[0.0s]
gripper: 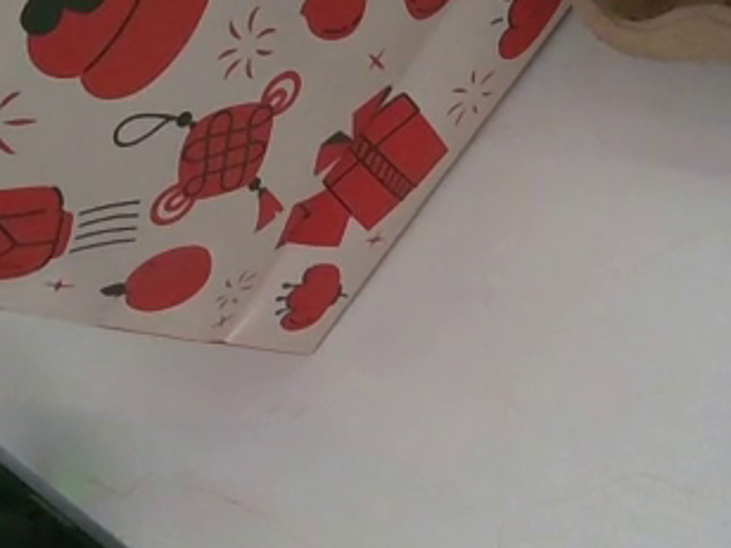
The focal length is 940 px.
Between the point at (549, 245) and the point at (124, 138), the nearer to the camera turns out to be the point at (124, 138).
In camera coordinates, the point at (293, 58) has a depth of 31.1 cm.
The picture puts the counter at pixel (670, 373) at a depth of 32.3 cm.
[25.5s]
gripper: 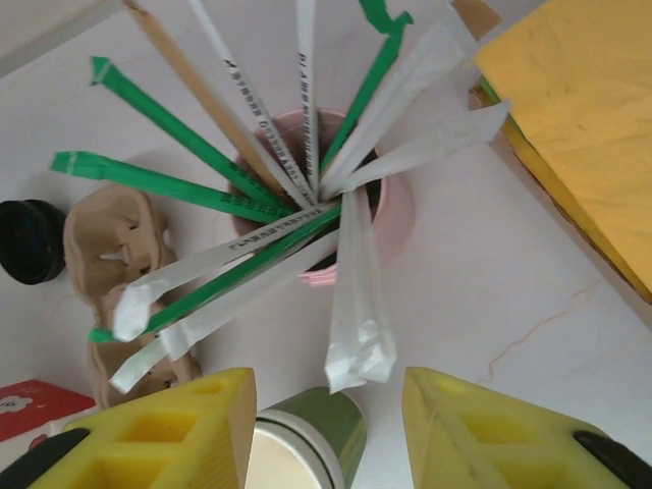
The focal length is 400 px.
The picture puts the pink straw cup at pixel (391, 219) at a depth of 23.5 cm.
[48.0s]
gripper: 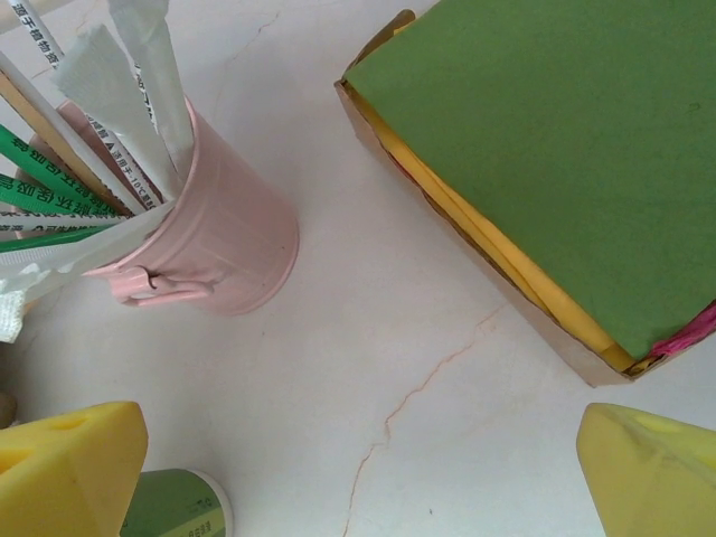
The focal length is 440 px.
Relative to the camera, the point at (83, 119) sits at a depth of 20.1 cm.
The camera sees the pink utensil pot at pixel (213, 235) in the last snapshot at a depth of 20.0 cm.
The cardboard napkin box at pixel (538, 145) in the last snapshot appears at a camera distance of 20.8 cm.
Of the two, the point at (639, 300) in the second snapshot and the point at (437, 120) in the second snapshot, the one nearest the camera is the point at (639, 300) in the second snapshot.
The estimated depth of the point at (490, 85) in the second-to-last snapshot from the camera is 24.0 cm.
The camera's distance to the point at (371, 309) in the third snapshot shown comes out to 26.0 cm.
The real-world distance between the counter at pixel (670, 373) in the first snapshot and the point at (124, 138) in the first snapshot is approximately 19.8 cm.
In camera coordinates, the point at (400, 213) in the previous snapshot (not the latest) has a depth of 25.5 cm.
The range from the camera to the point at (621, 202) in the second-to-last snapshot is 21.8 cm.
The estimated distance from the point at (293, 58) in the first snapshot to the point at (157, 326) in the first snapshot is 11.7 cm.
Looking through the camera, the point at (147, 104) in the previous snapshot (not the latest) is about 18.5 cm away.
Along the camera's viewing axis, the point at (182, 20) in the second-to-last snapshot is 40.0 cm out.
